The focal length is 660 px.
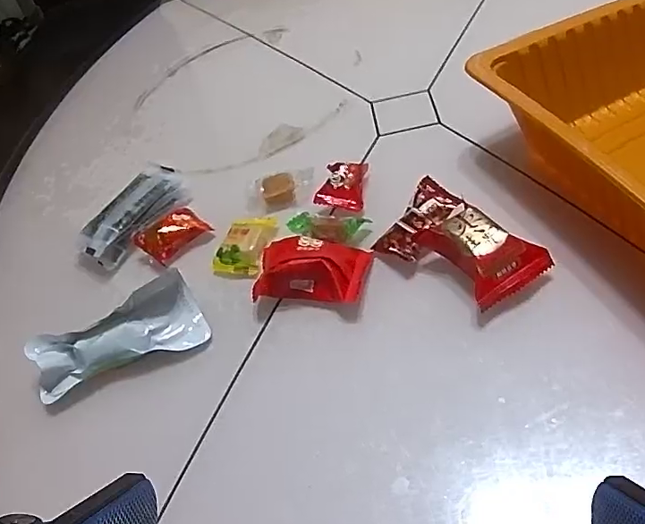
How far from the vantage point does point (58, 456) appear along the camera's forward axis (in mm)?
362

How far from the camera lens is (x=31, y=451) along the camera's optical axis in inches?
14.56

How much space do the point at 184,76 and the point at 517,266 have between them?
402mm

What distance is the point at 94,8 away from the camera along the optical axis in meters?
2.904

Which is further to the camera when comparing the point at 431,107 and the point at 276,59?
the point at 276,59

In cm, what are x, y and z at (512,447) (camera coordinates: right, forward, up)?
(8.9, 29.8, -8.7)

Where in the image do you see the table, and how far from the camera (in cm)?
[555,401], 30.8 cm

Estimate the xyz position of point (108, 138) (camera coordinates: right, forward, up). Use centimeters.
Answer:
(-19.4, 58.2, 11.4)

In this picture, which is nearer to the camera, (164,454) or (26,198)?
(164,454)

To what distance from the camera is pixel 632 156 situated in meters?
0.400

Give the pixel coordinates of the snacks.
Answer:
[309, 249]

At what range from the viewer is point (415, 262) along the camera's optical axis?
1.279 feet

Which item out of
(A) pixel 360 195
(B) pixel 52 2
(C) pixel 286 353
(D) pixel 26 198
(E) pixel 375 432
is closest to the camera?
(E) pixel 375 432

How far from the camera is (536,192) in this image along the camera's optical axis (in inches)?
15.87

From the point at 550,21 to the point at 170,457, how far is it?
1.532ft

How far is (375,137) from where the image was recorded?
1.569 feet

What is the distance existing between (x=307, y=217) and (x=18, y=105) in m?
2.427

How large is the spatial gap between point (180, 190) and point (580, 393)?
30.8 cm

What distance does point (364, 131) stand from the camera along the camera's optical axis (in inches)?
19.13
